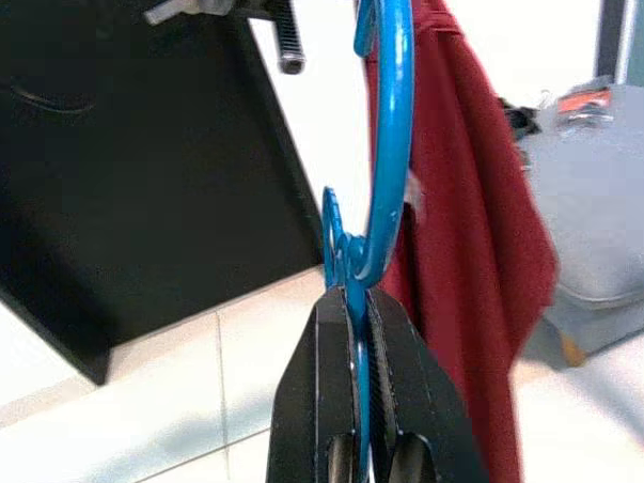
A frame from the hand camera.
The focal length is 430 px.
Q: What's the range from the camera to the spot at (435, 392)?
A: 7.2 cm
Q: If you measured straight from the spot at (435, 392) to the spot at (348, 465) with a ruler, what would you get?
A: 1.8 cm
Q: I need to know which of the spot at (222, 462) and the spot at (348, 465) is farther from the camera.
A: the spot at (222, 462)
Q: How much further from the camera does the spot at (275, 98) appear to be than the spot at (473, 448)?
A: 91.1 cm
